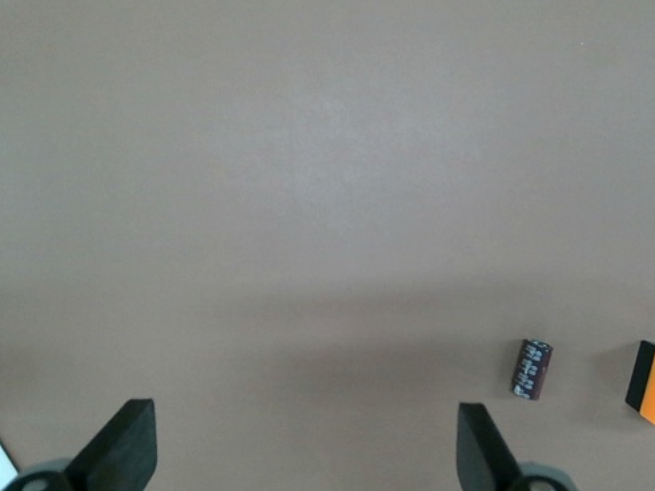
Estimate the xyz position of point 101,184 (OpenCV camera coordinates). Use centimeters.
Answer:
(-26.0, -7.1, 60.0)

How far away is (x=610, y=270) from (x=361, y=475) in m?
0.373

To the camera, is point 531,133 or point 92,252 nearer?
point 531,133

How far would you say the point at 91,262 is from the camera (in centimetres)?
60.9

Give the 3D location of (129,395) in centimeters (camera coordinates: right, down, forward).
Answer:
(-23.3, 17.8, 62.1)

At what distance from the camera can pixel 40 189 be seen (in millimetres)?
605

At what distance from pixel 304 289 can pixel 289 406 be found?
5.49 inches

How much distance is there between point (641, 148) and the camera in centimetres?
55.7

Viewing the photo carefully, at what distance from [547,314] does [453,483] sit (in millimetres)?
227

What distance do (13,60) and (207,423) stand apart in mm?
477

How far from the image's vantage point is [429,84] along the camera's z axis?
0.566m

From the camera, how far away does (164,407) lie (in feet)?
2.032

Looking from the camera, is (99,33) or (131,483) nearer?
(131,483)

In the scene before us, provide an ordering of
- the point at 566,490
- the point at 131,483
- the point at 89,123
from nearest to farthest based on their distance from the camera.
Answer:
1. the point at 566,490
2. the point at 131,483
3. the point at 89,123

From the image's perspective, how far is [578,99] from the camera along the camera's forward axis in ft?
1.827

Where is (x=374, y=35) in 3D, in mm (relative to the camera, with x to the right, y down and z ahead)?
(53, -235, 565)

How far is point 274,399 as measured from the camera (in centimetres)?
61.0

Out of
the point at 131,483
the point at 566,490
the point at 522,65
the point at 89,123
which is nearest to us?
the point at 566,490

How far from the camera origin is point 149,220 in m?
0.600

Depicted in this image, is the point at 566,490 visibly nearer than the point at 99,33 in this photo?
Yes

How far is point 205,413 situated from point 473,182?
41.0cm

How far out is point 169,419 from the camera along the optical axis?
0.620 m

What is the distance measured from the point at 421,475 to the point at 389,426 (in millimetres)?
70
